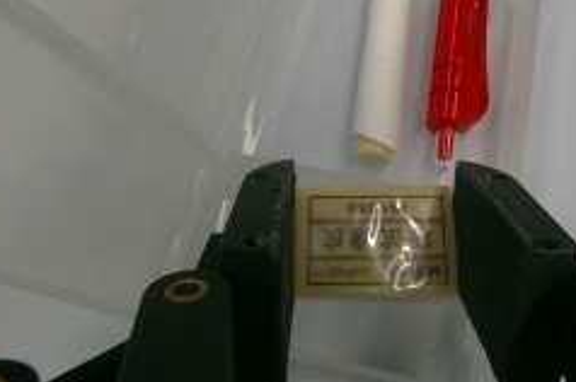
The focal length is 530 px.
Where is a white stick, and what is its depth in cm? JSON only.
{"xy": [381, 83], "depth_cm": 14.5}
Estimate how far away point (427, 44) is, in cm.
16.2
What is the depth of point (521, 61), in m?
0.158
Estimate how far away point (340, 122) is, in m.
0.154
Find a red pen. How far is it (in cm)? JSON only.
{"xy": [458, 88], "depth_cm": 14.4}
